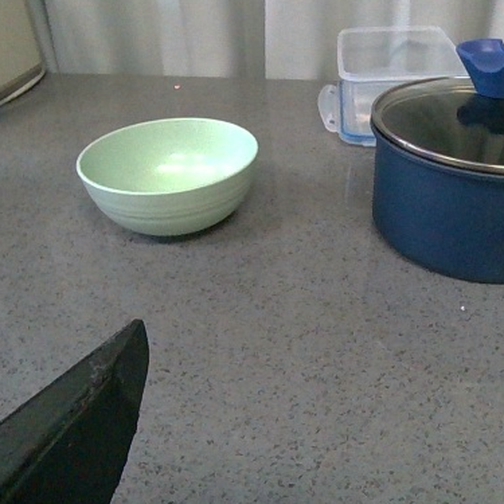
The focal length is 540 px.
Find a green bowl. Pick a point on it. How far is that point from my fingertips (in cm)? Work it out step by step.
Where the fingertips would meet: at (357, 335), depth: about 10.0 cm
Green bowl: at (167, 175), depth: about 47.0 cm
Forward = object depth - fingertip depth = 47.0 - 10.0 = 37.0 cm
Right of the fingertips: about -13.8 cm
Down from the fingertips: about -5.7 cm
Straight-line distance = sqrt(forward^2 + right^2 + down^2) = sqrt(37.0^2 + (-13.8)^2 + (-5.7)^2) = 39.9 cm
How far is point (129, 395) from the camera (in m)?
0.090
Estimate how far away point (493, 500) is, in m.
0.233
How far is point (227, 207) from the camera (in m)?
0.400
